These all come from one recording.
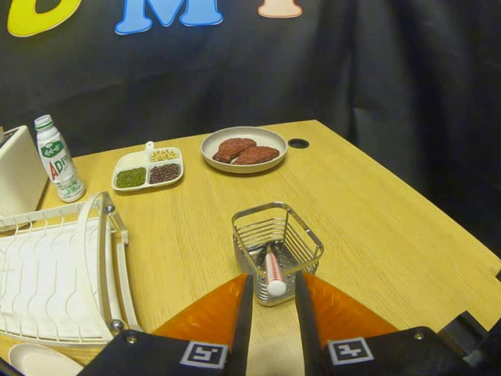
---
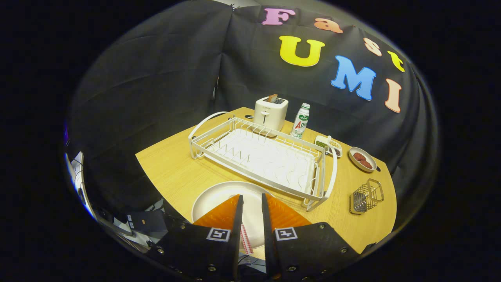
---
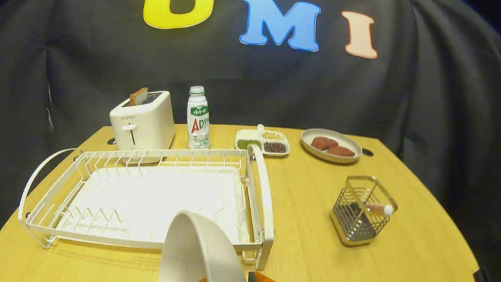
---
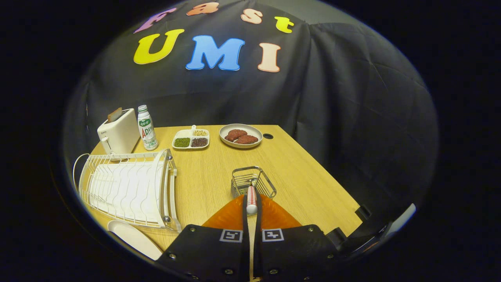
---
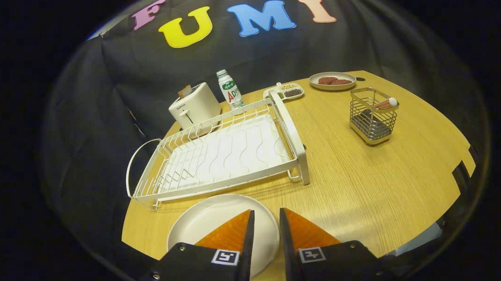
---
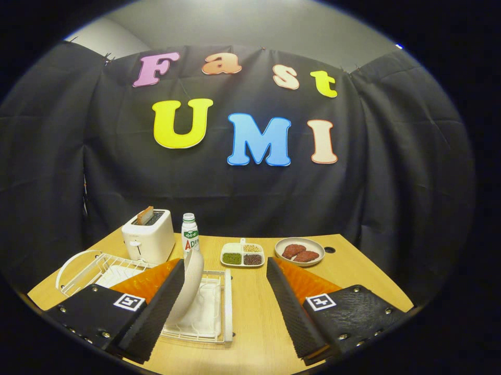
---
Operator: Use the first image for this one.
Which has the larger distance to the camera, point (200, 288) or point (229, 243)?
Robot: Point (229, 243), by depth.
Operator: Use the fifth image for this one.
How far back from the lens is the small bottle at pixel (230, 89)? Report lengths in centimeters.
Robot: About 49.5 cm from the camera.
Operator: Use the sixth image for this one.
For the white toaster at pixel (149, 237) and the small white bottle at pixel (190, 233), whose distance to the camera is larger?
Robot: Looks like the small white bottle.
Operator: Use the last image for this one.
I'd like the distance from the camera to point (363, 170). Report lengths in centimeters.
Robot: It's 94.3 cm away.
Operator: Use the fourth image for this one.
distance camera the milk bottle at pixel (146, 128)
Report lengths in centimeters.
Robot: Maybe 34.0 cm.
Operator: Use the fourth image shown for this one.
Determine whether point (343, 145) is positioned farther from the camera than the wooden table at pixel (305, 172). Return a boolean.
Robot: true
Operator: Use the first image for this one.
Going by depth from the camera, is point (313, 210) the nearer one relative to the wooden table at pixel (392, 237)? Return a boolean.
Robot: false
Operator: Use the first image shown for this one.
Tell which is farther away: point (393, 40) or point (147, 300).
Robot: The more distant is point (393, 40).
